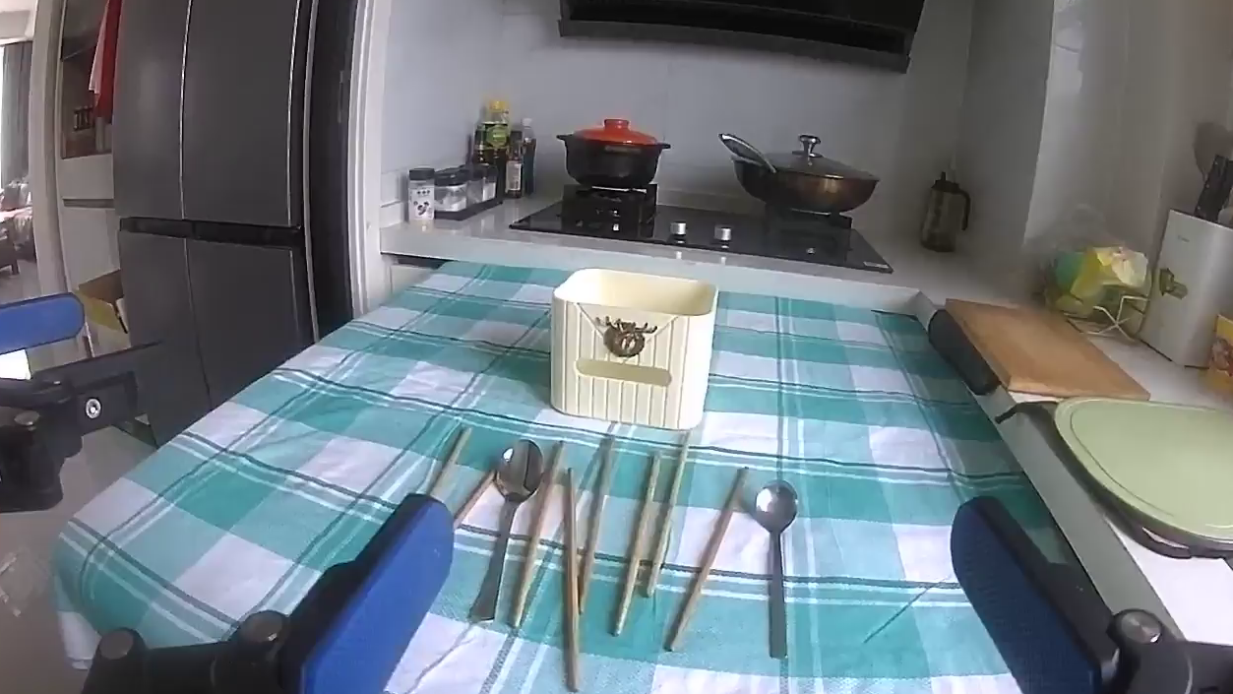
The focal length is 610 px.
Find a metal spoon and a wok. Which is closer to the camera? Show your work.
Metal spoon: pixel (521, 465), depth ~ 49.1 cm
Wok: pixel (799, 180), depth ~ 116.0 cm
Depths: 49.1 < 116.0
Answer: metal spoon
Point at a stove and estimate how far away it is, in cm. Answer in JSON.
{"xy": [586, 212], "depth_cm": 126.8}
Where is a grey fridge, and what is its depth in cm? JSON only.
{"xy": [187, 171], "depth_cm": 101.2}
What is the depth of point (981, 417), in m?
0.689
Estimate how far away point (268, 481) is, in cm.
42.0
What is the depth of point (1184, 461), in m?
0.459
